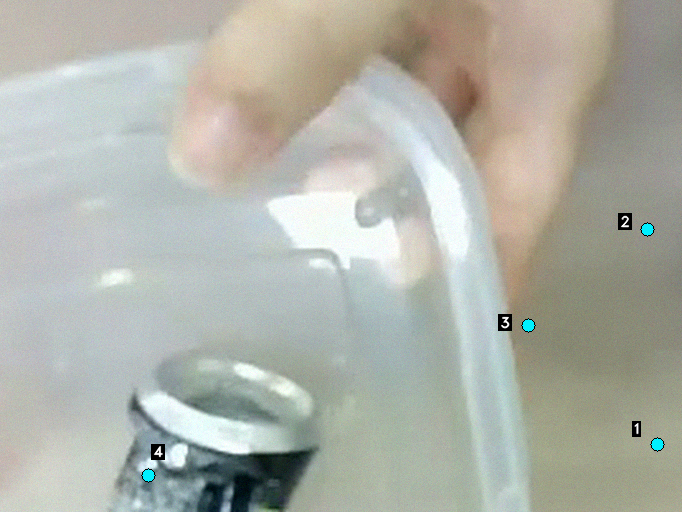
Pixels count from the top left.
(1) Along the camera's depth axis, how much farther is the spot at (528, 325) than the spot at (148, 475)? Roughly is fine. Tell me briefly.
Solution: Roughly 11 cm farther from the camera.
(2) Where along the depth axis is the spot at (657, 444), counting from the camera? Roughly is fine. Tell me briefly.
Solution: I'd say 34 cm.
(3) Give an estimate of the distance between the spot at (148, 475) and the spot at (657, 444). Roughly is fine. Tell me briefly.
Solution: They're about 21 cm apart.
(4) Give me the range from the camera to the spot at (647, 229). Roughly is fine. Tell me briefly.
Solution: Roughly 33 cm.
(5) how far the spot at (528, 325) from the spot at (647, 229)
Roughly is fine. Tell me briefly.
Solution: 6 cm or so.
